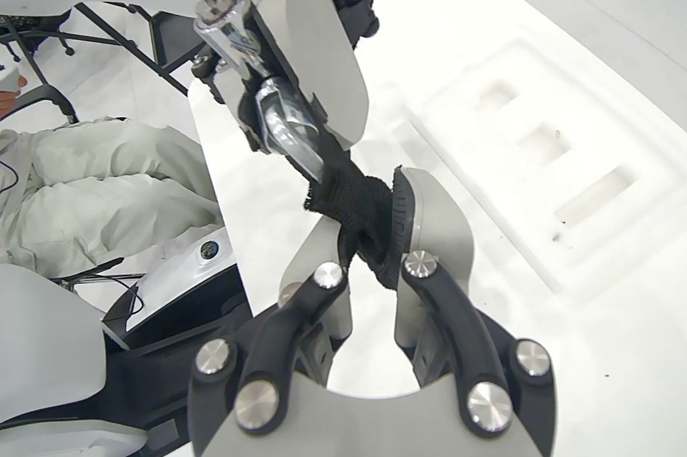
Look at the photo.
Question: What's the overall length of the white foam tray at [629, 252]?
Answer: Roughly 0.312 m

